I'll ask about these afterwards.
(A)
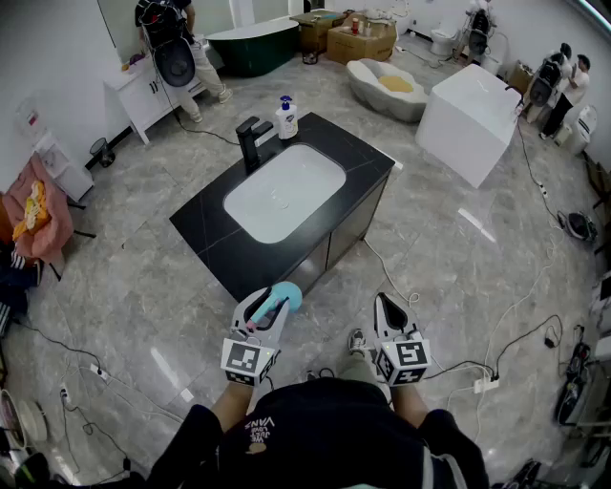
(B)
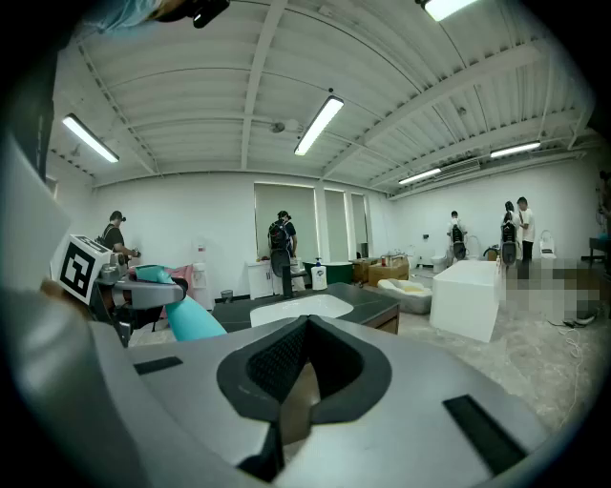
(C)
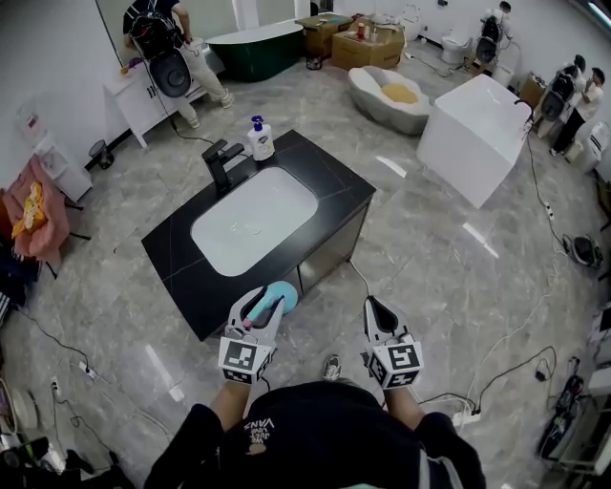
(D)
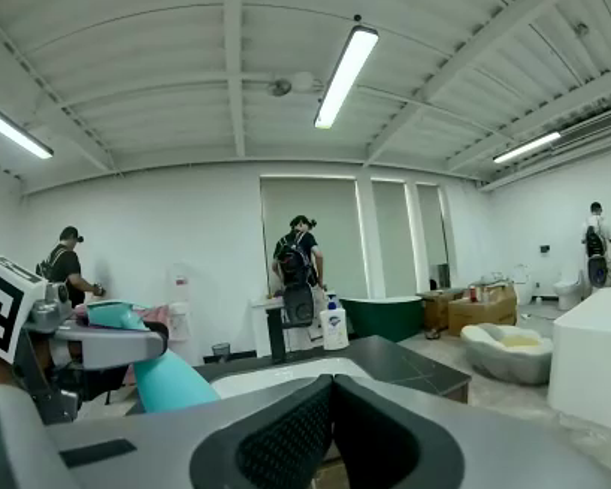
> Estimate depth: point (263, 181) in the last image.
Roughly 3.34 m from the viewpoint.
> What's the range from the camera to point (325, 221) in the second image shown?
3.74 m from the camera.
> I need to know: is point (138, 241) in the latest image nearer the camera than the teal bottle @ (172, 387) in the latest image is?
no
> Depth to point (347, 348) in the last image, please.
0.76 m, roughly.
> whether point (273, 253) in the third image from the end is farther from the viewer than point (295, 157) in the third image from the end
no
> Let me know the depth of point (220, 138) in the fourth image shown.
The camera is 2.82 m from point (220, 138) in the fourth image shown.
